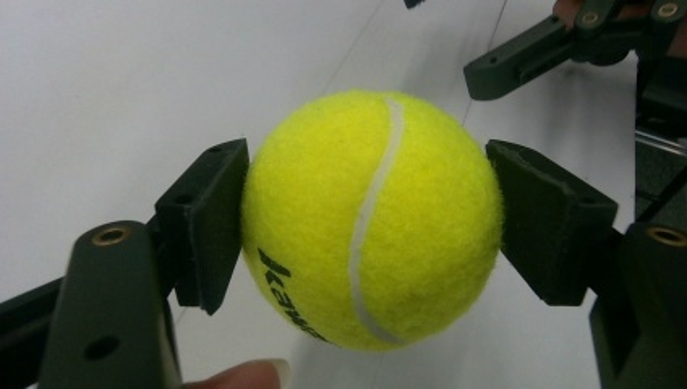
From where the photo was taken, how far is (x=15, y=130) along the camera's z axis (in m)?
0.205

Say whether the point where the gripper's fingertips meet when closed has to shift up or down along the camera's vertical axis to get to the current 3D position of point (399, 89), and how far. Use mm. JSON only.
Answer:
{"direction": "up", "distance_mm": 68}

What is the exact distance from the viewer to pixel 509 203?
0.315 feet

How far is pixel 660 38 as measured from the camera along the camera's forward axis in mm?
133

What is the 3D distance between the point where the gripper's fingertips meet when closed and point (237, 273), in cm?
9.8

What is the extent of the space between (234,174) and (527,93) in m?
0.237

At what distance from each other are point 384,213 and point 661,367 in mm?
48

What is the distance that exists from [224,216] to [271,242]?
0.015 metres

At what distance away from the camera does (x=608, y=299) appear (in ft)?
0.232

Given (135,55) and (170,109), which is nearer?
(170,109)

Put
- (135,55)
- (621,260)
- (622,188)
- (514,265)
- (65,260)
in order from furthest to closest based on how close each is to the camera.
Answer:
(135,55) > (622,188) > (65,260) > (514,265) > (621,260)

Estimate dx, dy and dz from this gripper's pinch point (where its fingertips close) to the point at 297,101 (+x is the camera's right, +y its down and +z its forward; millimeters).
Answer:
(-35, -57, 124)

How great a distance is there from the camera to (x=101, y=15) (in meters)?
0.260

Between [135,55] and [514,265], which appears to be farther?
[135,55]

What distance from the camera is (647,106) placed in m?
0.562

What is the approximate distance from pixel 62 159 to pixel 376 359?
20.2 cm

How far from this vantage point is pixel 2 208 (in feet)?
0.595

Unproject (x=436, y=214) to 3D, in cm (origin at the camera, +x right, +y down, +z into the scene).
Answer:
(1.9, 0.4, 7.3)

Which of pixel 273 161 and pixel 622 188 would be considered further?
pixel 622 188

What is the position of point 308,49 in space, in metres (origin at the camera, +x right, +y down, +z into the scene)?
(-0.026, -0.107, 0.258)

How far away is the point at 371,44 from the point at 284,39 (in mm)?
66

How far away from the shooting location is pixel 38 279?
0.543ft

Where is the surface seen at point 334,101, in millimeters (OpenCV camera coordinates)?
(-2, -23, 85)

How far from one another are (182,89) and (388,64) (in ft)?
0.471

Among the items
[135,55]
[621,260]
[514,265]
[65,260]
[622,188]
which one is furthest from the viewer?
[135,55]

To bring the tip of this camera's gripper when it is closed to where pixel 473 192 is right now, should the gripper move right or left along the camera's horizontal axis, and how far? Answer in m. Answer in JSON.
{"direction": "right", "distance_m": 0.025}

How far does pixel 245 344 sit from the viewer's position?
15.9 cm
